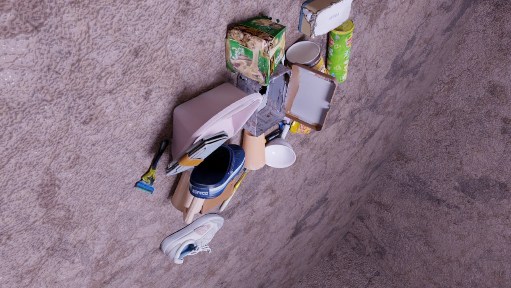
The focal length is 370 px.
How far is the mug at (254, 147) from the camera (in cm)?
110.0
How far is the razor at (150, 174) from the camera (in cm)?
85.5
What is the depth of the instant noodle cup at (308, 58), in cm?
102.1
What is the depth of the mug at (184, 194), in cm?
95.4
